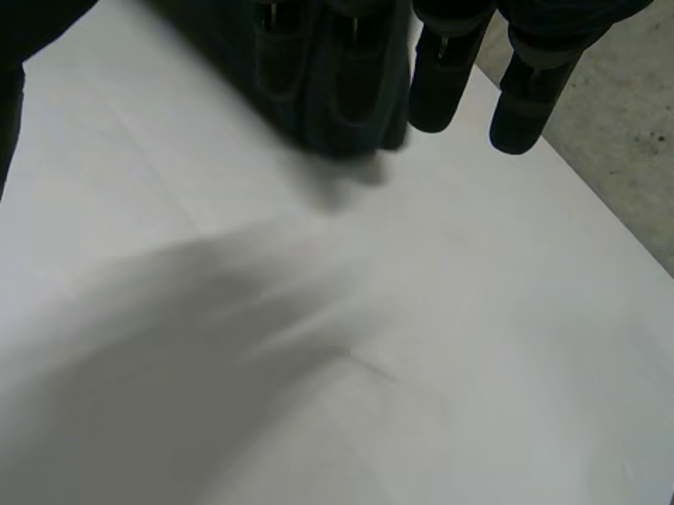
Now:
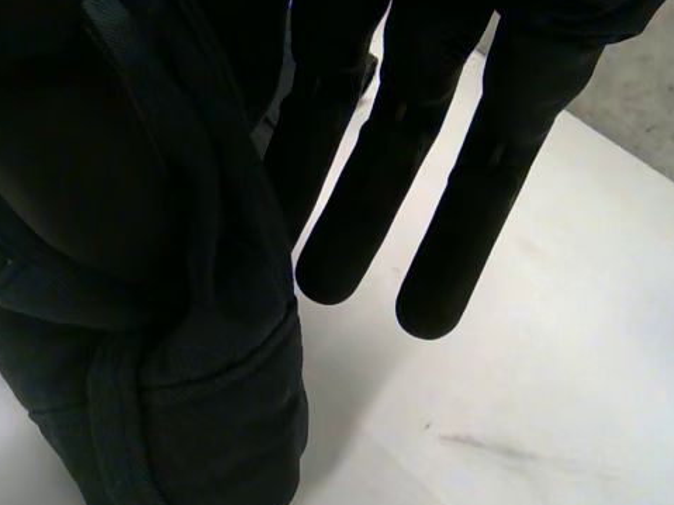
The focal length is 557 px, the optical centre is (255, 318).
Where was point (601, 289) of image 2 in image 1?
[505, 283]
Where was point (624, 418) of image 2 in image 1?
[478, 373]
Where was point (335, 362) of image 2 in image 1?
[255, 269]
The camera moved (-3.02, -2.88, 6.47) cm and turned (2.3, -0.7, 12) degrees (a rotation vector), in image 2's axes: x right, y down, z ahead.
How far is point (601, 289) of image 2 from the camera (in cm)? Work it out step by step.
In image 1: (505, 283)
Lens distortion: small
Corrected for the turn = (505, 283) rotated by (-2.3, 0.7, -12) degrees = (502, 253)
Disparity in x = 502 - 601 = -99 px
Pixels from centre = 502 - 255 = 247 px
Depth = (focal length * move right - pixels from centre * move ahead) / disparity = (557 * (-3.02) - 247 * 6.47) / (-99) = (-1682.14 - 1598.09) / (-99) = -3280.23 / (-99) = 33.1 cm
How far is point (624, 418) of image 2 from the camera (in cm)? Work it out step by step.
In image 1: (478, 373)
Lens distortion: small
Corrected for the turn = (478, 373) rotated by (-2.3, 0.7, -12) degrees = (496, 347)
Disparity in x = 496 - 624 = -128 px
Pixels from centre = 496 - 255 = 241 px
Depth = (focal length * move right - pixels from centre * move ahead) / disparity = (557 * (-3.02) - 241 * 6.47) / (-128) = (-1682.14 - 1559.27) / (-128) = -3241.41 / (-128) = 25.3 cm
